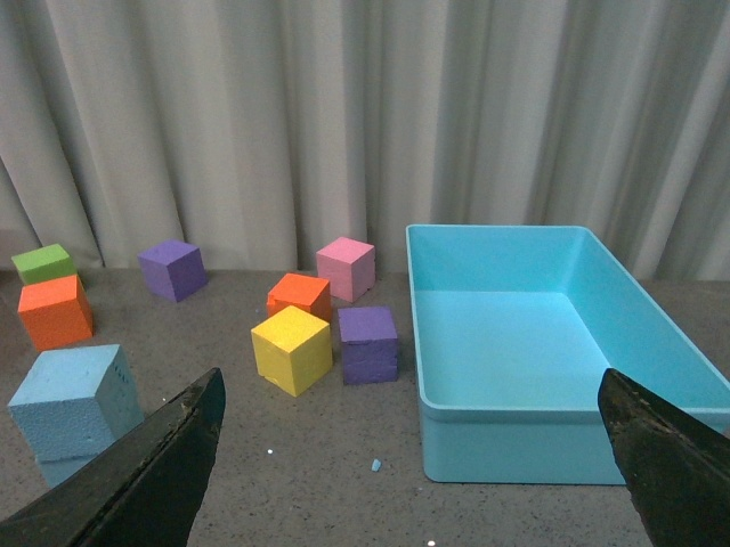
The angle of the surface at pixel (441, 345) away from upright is 90 deg.
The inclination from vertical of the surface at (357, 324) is 89 deg.
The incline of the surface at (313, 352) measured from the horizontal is 89 deg.
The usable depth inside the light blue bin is 9.6 cm.
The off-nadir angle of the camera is 61 deg.
